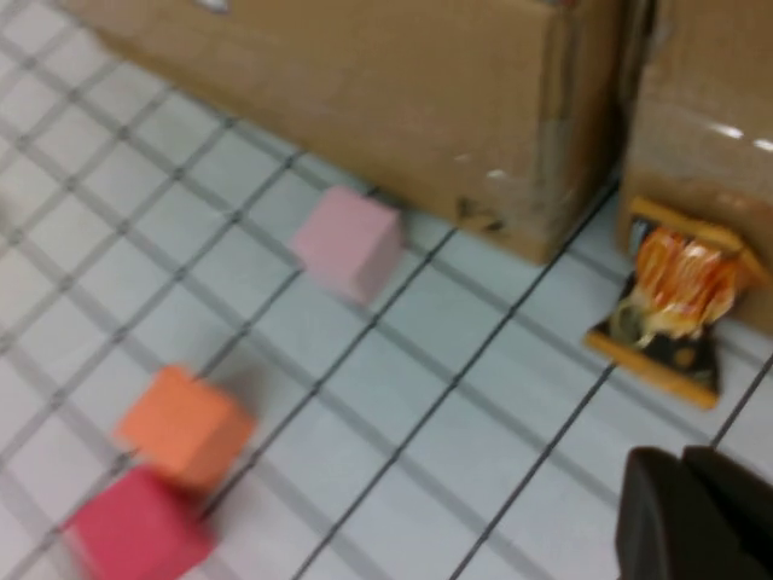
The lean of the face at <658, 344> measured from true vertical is 25°.
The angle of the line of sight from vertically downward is 29°.
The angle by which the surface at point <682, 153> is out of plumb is 7°.
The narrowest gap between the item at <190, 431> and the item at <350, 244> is 6.5 centimetres.
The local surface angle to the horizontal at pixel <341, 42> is 89°.
